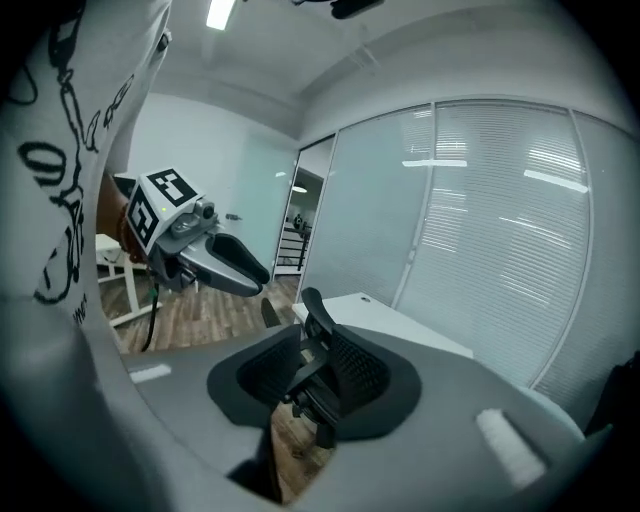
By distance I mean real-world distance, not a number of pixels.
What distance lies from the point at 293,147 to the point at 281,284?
8.408ft

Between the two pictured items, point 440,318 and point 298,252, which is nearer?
point 440,318

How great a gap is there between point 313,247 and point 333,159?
44.02 inches

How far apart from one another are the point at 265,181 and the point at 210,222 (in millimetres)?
2498

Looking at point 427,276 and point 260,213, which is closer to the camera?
point 427,276

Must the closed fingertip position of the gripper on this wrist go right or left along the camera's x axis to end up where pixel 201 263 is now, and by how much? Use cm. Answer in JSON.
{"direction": "left", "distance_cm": 12.6}

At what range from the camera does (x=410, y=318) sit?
89.7cm

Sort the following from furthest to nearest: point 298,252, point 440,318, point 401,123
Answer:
1. point 298,252
2. point 401,123
3. point 440,318

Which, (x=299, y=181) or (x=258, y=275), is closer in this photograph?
(x=258, y=275)

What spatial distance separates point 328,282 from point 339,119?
210.6 cm

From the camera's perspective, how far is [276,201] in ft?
8.165

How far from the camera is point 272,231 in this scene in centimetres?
260.8

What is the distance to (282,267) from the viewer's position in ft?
10.790

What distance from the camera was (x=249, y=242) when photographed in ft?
7.908

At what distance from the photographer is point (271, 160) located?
222.5 centimetres

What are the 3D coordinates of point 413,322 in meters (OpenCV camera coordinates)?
(0.613, 0.450, 0.853)

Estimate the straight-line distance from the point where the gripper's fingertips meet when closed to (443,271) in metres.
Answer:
1.050

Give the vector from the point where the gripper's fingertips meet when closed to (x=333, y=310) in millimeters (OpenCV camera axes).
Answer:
(79, 247, 667)

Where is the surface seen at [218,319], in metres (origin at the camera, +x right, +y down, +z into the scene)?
(-1.175, 0.762, 1.489)

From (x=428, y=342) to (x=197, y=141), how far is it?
3.268 metres

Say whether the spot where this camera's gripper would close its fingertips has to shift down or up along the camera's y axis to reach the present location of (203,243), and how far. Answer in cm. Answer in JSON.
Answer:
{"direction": "up", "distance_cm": 6.6}

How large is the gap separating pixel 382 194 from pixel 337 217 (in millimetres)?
529

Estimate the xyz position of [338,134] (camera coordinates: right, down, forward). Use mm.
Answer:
(238, -1533, 1646)

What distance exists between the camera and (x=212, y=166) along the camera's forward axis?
176.5cm

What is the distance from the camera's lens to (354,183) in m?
1.414

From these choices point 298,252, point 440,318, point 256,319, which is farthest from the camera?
point 298,252

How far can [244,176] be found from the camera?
81.50 inches
